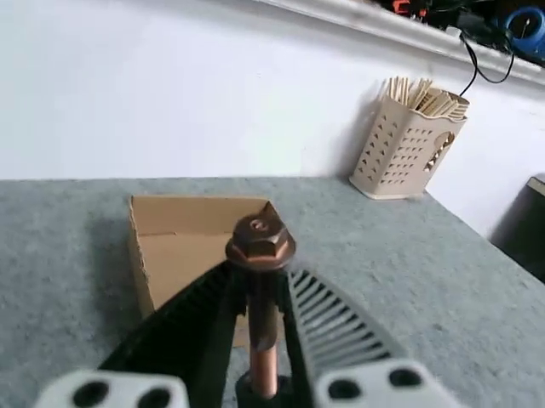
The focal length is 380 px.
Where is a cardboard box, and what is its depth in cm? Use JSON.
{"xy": [180, 234], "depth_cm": 42.8}
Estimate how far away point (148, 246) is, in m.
0.399
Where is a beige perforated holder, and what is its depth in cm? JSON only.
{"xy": [407, 144], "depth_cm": 61.4}
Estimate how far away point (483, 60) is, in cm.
64.3
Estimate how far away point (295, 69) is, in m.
0.517
